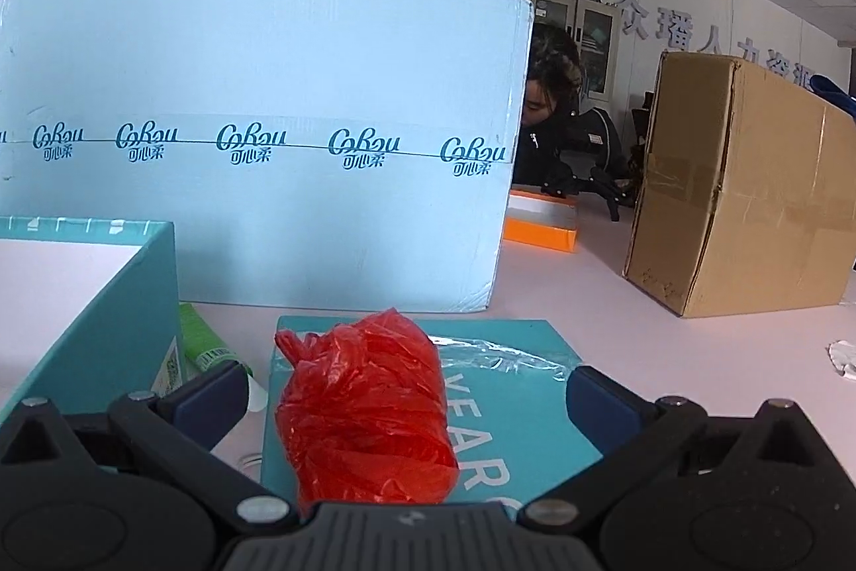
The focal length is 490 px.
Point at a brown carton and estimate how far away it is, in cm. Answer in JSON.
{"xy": [747, 185], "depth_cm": 39.5}
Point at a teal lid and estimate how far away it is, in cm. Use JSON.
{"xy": [502, 406], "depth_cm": 23.7}
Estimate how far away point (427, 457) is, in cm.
14.2
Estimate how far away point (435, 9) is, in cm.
32.2
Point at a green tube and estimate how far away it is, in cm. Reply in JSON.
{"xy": [202, 342], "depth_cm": 29.5}
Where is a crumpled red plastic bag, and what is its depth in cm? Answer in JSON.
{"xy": [366, 412], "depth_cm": 14.7}
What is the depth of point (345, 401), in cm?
15.0
